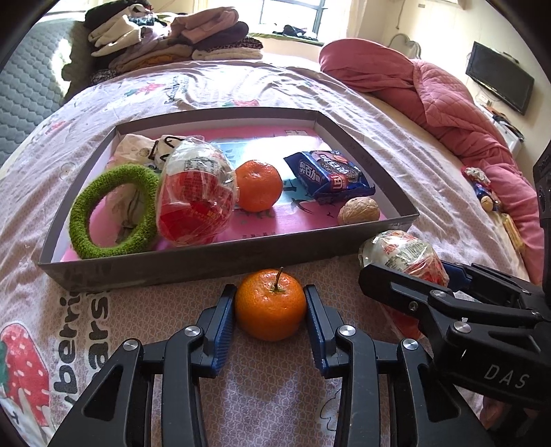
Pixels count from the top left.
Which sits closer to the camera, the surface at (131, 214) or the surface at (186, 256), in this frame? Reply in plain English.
It looks like the surface at (186, 256) is nearer.

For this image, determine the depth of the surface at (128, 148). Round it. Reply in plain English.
Depth: 13 cm.

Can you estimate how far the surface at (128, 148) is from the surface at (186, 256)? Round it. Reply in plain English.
I get 11 cm.

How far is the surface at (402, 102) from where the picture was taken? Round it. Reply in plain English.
The camera is 54 cm from the surface at (402, 102).

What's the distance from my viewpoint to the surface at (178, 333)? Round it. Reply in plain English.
Roughly 7 cm.

